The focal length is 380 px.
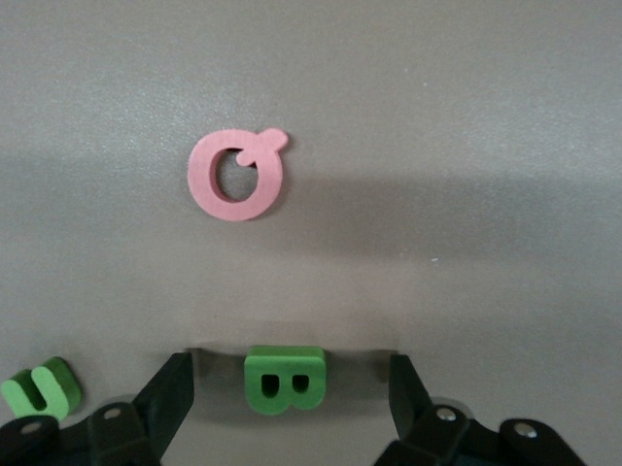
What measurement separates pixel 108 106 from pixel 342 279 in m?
0.107

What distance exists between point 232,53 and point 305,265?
81 millimetres

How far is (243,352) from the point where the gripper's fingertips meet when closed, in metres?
0.027

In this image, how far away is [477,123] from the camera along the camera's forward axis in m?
0.134

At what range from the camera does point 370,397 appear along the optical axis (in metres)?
0.153

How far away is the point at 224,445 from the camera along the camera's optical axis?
159mm

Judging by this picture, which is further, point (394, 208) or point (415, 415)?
point (394, 208)

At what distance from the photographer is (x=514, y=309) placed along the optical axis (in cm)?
14.6

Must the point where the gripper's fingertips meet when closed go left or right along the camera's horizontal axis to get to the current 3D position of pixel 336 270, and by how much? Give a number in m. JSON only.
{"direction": "right", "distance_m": 0.019}

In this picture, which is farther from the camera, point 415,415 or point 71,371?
point 71,371

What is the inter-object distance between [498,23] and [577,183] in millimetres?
64

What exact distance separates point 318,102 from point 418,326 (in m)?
0.093

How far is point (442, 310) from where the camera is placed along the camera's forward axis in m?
0.146

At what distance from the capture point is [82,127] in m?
0.137

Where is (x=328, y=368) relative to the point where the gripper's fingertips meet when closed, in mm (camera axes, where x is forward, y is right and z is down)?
(-13, 16, -9)

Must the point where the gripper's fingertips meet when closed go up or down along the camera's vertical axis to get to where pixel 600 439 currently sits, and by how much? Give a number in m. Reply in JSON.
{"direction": "down", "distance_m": 0.021}

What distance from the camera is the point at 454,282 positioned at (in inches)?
5.68

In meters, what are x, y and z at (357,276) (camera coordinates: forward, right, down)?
(0.145, 0.016, 0.015)

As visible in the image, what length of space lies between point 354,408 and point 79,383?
0.377 feet

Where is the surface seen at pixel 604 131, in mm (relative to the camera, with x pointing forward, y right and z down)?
(134, 104, -38)

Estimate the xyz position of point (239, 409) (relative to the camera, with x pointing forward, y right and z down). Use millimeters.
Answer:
(156, -31, 72)

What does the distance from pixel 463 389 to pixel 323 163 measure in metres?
0.107

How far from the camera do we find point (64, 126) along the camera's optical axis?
0.137 meters

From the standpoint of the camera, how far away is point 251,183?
0.139 m
